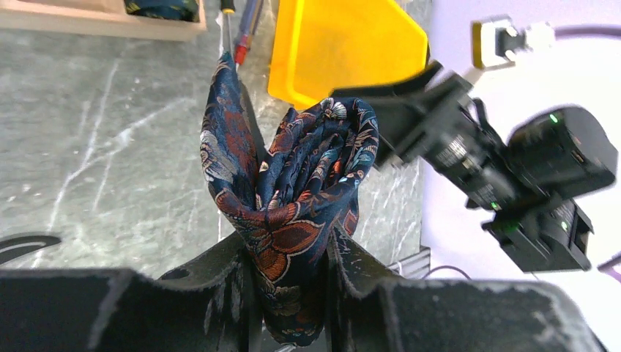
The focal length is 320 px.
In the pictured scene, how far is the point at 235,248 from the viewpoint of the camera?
96 millimetres

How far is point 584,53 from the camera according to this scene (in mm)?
644

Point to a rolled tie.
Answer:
(293, 191)

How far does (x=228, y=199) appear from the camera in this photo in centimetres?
9.4

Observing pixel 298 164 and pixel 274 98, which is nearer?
pixel 298 164

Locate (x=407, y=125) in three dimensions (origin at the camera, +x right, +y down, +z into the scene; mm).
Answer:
(86, -46, 276)

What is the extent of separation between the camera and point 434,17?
864mm

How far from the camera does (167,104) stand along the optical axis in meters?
0.362

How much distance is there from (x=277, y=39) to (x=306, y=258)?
1.362ft

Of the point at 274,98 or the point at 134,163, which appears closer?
the point at 134,163

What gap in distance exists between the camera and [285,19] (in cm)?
43.4

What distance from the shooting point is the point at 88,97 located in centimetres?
30.8

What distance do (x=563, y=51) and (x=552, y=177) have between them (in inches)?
23.39

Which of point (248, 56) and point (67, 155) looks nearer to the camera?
point (67, 155)

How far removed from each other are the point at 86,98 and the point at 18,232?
136 mm

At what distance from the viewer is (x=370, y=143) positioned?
11.4 centimetres

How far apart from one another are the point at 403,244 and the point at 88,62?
2.351ft

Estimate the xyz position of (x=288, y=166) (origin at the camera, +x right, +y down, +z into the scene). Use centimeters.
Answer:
(-0.8, -0.4, 12.4)
